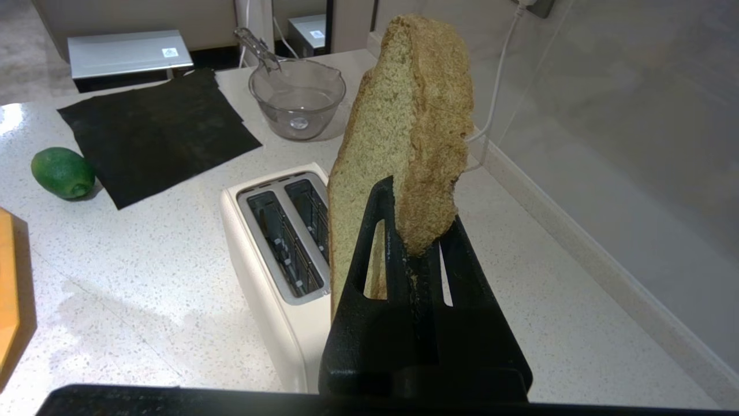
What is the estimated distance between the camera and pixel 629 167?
1.667 ft

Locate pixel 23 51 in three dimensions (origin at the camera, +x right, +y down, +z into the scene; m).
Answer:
(-1.715, -0.772, 1.867)

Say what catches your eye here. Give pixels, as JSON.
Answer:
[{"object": "bread", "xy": [404, 144]}]

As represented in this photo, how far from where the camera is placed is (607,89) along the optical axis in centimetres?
50.1

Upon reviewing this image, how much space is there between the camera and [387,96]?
116mm

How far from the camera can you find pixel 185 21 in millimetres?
1821

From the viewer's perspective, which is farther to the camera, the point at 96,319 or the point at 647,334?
the point at 647,334

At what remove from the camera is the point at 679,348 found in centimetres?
50.8

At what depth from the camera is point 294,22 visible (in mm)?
2091

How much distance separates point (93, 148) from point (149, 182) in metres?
0.125

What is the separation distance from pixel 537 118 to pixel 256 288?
51.0cm

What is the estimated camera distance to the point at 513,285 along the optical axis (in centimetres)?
56.2

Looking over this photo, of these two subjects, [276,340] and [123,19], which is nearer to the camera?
[276,340]

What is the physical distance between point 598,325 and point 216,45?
2.115m

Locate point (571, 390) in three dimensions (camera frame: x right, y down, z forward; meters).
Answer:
(0.255, 0.232, 0.469)

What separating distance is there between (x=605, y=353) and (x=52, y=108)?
0.973 m

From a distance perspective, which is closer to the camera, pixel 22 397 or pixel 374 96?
pixel 374 96

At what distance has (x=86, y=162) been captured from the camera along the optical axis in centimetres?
54.0
